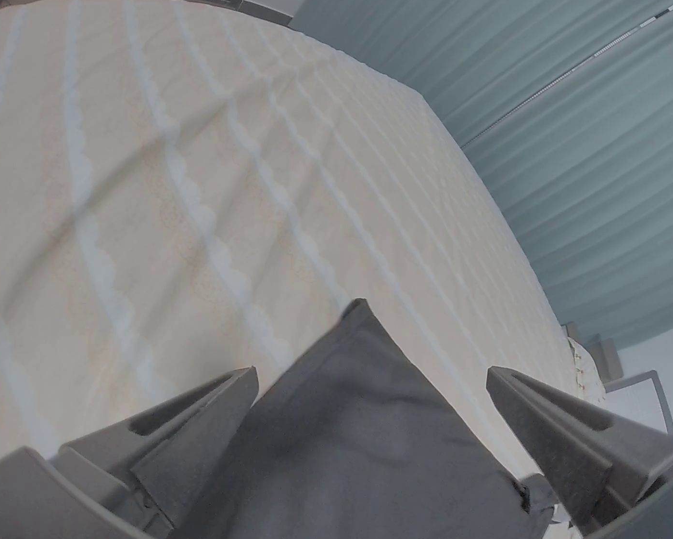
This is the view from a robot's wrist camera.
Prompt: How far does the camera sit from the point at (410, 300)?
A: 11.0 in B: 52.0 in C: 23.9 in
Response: A

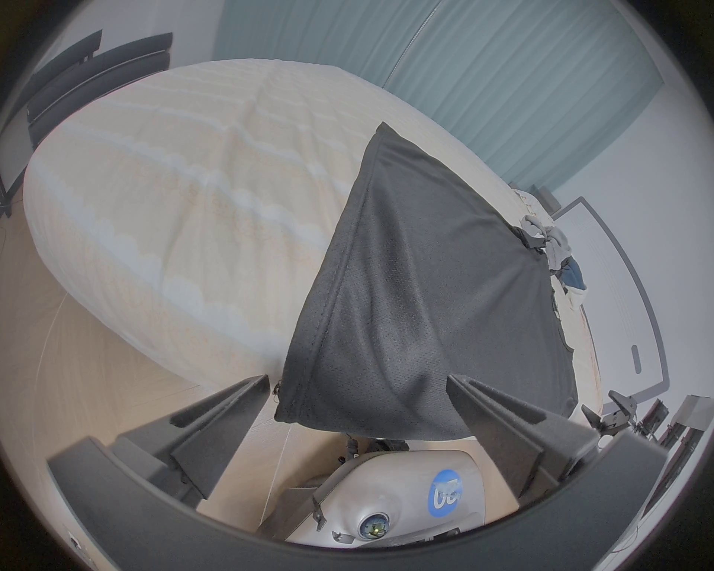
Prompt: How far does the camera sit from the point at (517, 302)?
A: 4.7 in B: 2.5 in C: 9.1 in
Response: C

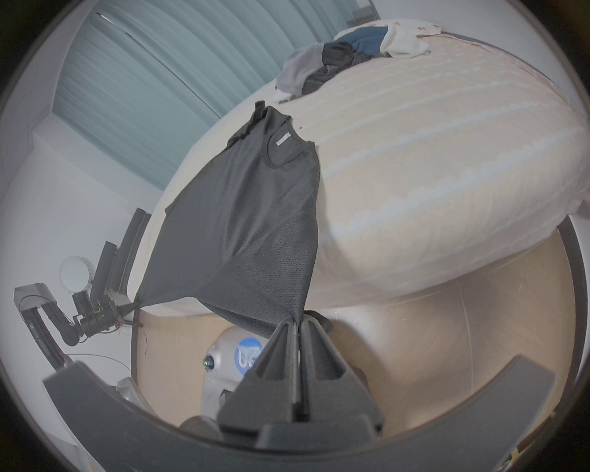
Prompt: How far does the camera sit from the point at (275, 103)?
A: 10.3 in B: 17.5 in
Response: B

